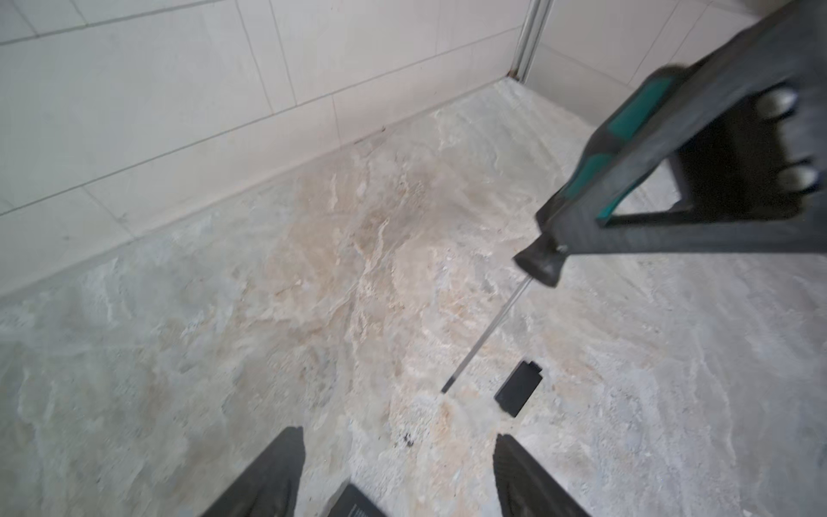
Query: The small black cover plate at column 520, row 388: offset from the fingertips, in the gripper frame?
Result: right 12.8 centimeters; down 14.5 centimeters; forward 15.5 centimeters
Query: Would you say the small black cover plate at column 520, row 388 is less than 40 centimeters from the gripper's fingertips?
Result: yes
